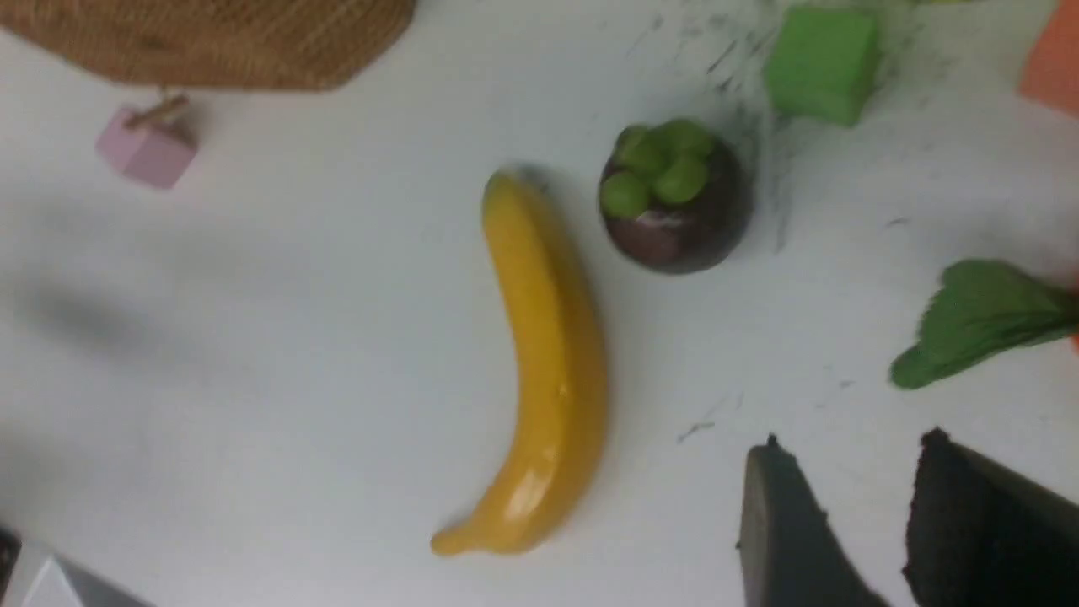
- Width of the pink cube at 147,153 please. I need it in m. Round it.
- 0.04 m.
